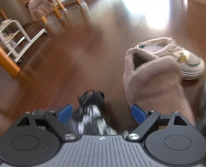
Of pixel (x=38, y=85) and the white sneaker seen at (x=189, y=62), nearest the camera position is the white sneaker seen at (x=189, y=62).
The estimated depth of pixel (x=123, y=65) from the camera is 0.361 m.
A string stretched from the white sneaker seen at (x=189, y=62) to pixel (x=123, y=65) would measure 0.215 m.
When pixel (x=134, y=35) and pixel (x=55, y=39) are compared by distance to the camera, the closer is pixel (x=134, y=35).
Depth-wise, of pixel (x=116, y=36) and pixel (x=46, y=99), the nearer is pixel (x=46, y=99).
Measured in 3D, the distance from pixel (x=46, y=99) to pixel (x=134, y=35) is 0.461 m.
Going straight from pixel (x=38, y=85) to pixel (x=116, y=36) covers 0.433 m.
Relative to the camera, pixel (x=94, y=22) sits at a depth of 0.661 m.
